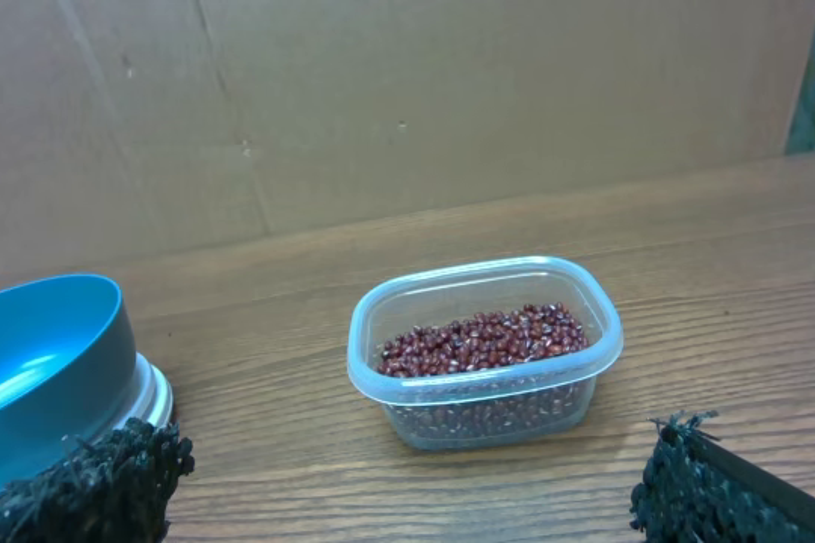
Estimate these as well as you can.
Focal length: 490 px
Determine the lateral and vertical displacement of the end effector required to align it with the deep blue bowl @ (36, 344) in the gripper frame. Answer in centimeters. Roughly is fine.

left: 29 centimetres, down: 14 centimetres

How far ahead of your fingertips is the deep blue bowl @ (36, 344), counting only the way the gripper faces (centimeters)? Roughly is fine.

24 centimetres

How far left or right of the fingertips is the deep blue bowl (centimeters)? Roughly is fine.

left: 29 centimetres

